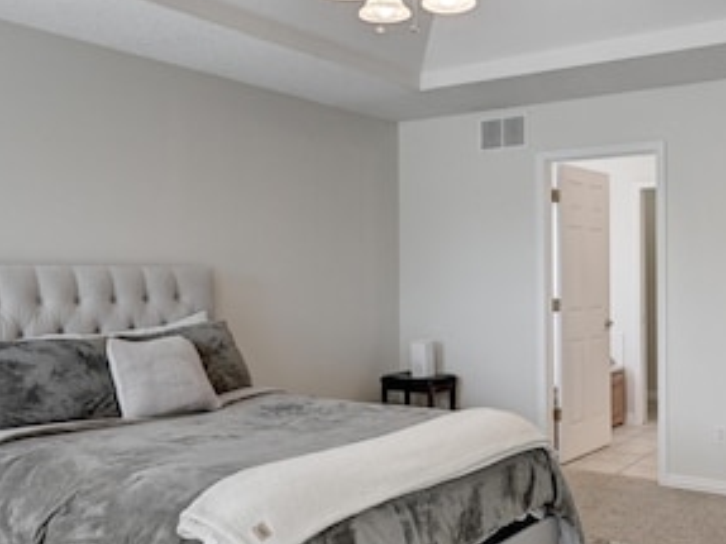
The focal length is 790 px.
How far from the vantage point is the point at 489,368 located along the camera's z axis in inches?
217

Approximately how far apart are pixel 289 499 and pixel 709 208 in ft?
11.0

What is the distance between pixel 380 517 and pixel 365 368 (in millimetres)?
3341

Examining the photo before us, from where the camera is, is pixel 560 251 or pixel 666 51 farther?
pixel 560 251

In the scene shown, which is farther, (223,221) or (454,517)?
(223,221)

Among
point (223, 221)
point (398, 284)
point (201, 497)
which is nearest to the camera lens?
point (201, 497)

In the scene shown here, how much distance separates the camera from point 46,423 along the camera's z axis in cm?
327

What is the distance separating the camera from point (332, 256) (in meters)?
5.50

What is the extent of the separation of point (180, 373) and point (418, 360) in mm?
2341

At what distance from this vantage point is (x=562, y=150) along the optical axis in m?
5.10

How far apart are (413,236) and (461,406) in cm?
131

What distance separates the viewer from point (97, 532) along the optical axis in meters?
2.43

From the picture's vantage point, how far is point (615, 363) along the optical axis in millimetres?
6909

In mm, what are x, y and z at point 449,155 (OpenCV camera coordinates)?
(647, -848, 5722)

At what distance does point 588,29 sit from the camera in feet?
13.5

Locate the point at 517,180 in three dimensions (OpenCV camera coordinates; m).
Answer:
(1.08, -0.63, 5.34)

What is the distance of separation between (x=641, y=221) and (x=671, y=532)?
3.67m

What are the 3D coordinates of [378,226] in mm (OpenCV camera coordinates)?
(139, -336, 5865)

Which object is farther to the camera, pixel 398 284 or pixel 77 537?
pixel 398 284

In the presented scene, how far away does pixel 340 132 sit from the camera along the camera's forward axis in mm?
5549

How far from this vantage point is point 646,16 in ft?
12.7

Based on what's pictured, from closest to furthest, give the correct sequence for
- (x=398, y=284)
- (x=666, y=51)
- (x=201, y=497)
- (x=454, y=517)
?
(x=201, y=497)
(x=454, y=517)
(x=666, y=51)
(x=398, y=284)

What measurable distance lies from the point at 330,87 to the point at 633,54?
1.83 meters
